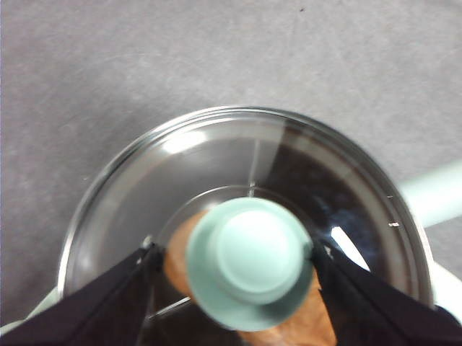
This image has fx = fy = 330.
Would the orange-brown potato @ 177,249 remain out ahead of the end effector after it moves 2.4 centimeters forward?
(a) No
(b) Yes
(b)
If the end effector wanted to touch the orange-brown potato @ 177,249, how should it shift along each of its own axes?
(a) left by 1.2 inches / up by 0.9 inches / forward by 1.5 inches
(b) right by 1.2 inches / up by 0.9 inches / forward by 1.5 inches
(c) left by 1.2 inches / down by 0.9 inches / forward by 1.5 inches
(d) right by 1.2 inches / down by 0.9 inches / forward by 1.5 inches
(c)
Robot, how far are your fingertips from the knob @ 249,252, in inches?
0.7 inches
